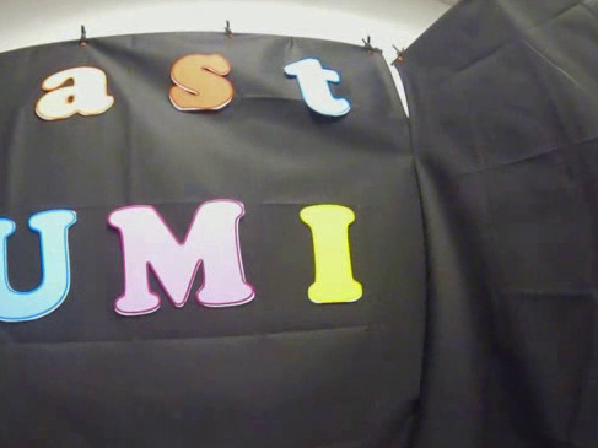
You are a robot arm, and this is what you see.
From the camera's point of view, is pixel (388,211) more than 70 cm away? yes
How far away does pixel (96,297) sit from the point where this was shot (cm)? A rough figure will do. Number only. 87
Determine whether pixel (87,388) is located at a distance greater than 36 cm from the camera. yes
Pixel (327,323) is how far from the camera (cm)? A rough figure will do. Number only. 104
depth from camera for pixel (84,113)
Report lengths in cm. A rough figure will do. Number only. 101
Please tell me the depth of pixel (308,224) as seen from the camera. Report lengths in cm. A rough figure will do. Number only. 110
